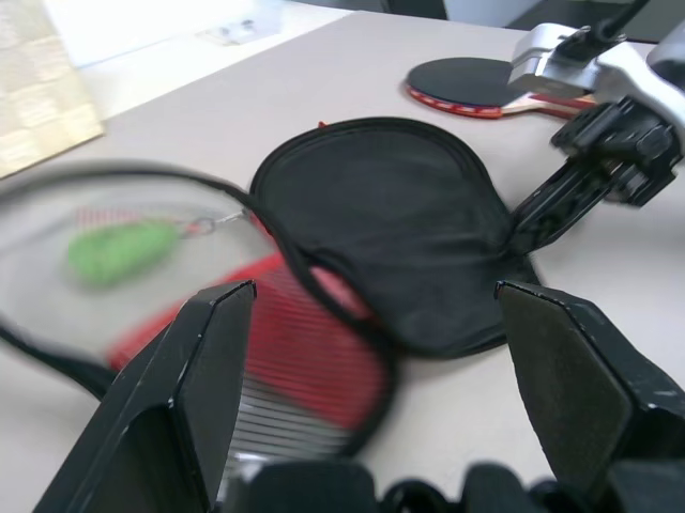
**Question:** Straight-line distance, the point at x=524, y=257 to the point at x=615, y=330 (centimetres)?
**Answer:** approx. 21.4 cm

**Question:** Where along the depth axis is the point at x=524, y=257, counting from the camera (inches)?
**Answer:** approx. 10.7 in

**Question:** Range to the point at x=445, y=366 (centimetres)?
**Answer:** approx. 22.0 cm

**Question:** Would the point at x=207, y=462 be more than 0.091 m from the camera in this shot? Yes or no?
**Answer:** no

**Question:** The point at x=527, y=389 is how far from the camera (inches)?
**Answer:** approx. 3.5 in

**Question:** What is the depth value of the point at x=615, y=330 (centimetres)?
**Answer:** approx. 7.0 cm

